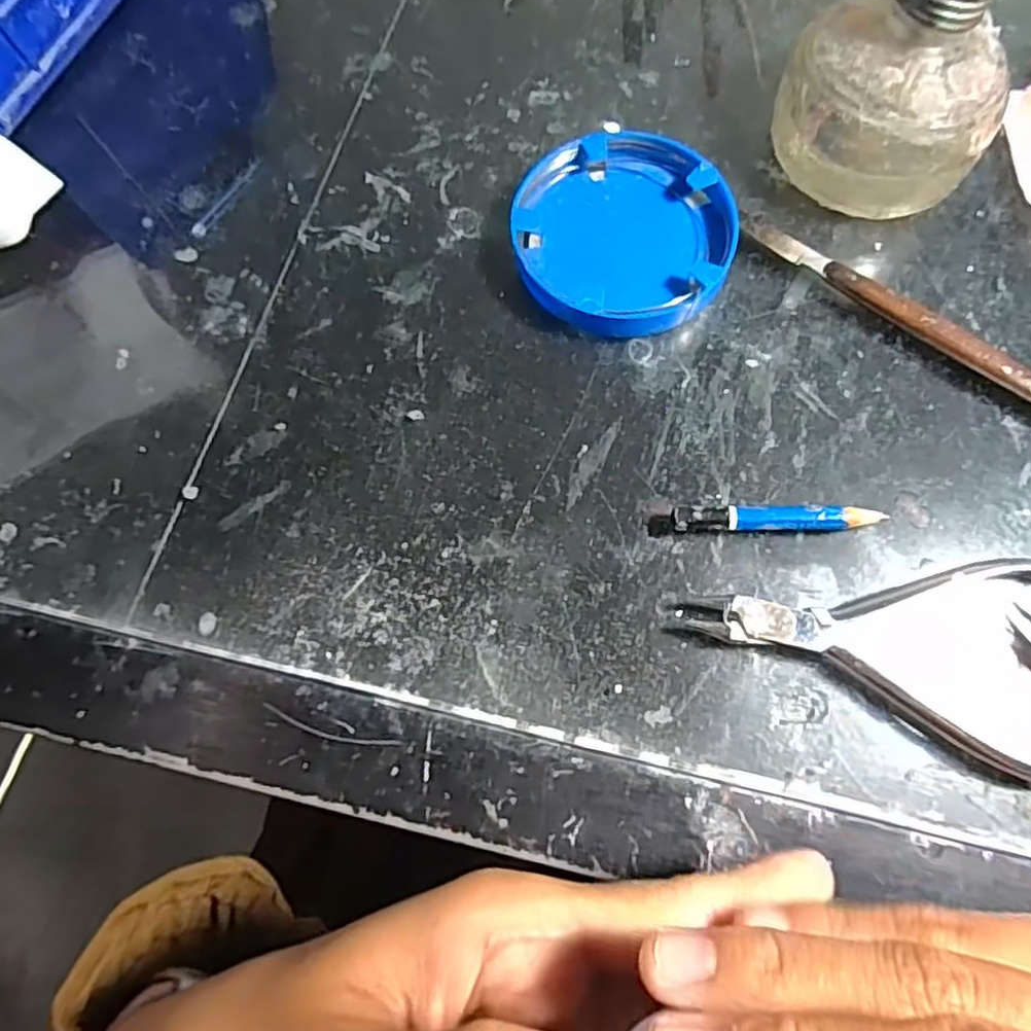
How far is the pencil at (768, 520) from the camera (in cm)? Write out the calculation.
Edges: (647, 523), (888, 517)
Actual size across the line of sight ≈ 7.6 cm
Size in the image = sqrt((888 - 647)^2 + (523 - 517)^2) = 241 px
Focal length ≈ 700 px
Depth = focal length * actual size / size in the image = 700 * 7.6 / 241 = 22.1 cm
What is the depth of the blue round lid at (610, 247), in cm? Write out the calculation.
Edges: (508, 231), (739, 231)
Actual size across the line of sight ≈ 8.4 cm
Size in the image = 739 - 508 = 231 px
Depth = focal length * actual size / size in the image = 700 * 8.4 / 231 = 25.5 cm
